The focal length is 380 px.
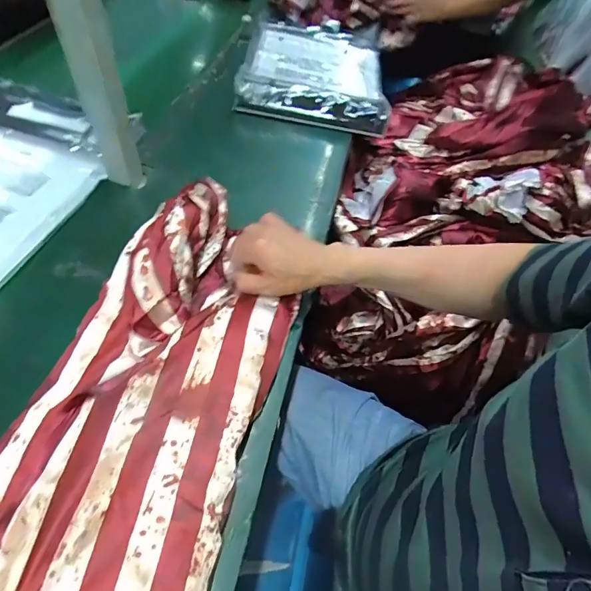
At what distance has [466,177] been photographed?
778mm

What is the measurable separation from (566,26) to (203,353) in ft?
4.966

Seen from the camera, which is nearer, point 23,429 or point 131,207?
point 23,429

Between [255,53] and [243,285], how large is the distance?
670 millimetres

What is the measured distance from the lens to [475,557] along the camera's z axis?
0.242 metres

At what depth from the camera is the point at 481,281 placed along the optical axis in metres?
0.421

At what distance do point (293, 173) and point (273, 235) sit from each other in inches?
13.79

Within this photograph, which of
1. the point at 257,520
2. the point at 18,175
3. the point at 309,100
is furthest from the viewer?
the point at 257,520

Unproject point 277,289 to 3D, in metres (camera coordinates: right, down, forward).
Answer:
(-0.022, -0.007, 0.466)

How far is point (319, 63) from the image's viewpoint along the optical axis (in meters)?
0.966

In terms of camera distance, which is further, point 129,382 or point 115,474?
point 129,382

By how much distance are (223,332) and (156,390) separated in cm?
9.5

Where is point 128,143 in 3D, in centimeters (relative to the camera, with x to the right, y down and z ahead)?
(-24.0, -21.9, 54.6)

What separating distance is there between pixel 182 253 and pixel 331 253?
177 mm

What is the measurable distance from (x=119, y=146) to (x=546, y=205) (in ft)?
2.557

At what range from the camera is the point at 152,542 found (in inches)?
11.52

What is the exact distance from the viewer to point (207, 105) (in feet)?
2.393

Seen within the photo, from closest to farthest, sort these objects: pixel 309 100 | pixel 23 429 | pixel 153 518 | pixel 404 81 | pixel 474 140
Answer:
pixel 153 518 < pixel 23 429 < pixel 309 100 < pixel 474 140 < pixel 404 81

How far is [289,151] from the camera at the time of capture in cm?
75.6

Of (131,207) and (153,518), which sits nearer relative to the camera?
(153,518)

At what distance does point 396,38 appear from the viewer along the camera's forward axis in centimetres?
120.2

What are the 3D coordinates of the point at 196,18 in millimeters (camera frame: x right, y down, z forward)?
(-340, -952, 1309)

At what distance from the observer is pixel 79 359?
0.379 metres
